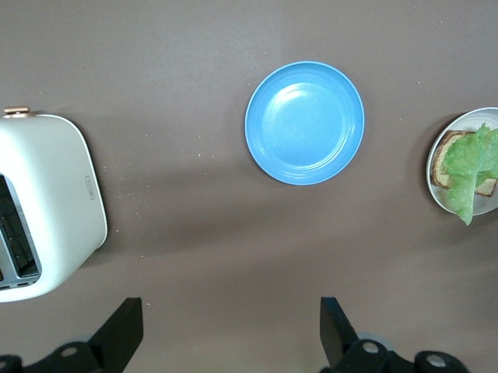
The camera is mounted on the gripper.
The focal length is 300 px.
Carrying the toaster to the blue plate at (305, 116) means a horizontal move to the right in the frame.
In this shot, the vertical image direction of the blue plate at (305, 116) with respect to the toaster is up.
